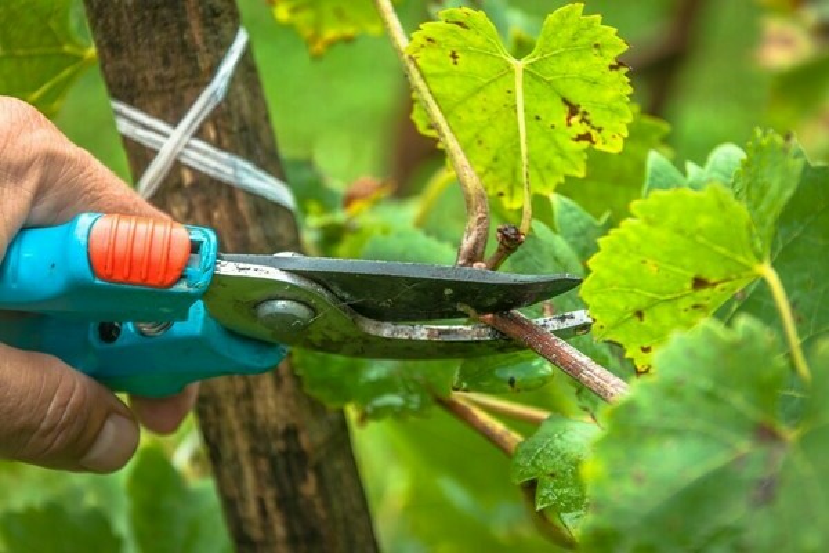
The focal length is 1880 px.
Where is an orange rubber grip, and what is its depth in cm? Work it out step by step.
Pixel: (138, 250)
Edges: (89, 245), (188, 255)
Size in the image = sqrt((188 - 89)^2 + (255 - 245)^2) = 100 px
Physical size ≈ 2.4 cm
Distance = focal length * physical size / size in the image = 1880 * 2.4 / 100 = 45.1 cm
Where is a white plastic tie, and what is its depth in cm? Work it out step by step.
Pixel: (198, 148)
Edges: (113, 100), (294, 202)
Size in the image = sqrt((294 - 113)^2 + (202 - 100)^2) = 208 px
Physical size ≈ 6.2 cm
Distance = focal length * physical size / size in the image = 1880 * 6.2 / 208 = 56.0 cm
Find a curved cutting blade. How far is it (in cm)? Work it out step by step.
Pixel: (413, 285)
Edges: (217, 268), (576, 285)
Size in the image = sqrt((576 - 217)^2 + (285 - 268)^2) = 359 px
Physical size ≈ 8.9 cm
Distance = focal length * physical size / size in the image = 1880 * 8.9 / 359 = 46.6 cm
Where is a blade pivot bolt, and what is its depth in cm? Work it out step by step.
Pixel: (285, 314)
Edges: (256, 311), (315, 315)
Size in the image = sqrt((315 - 256)^2 + (315 - 311)^2) = 59 px
Physical size ≈ 1.5 cm
Distance = focal length * physical size / size in the image = 1880 * 1.5 / 59 = 47.8 cm
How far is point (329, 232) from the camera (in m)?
0.668
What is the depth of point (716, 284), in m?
0.433
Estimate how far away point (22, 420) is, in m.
0.509
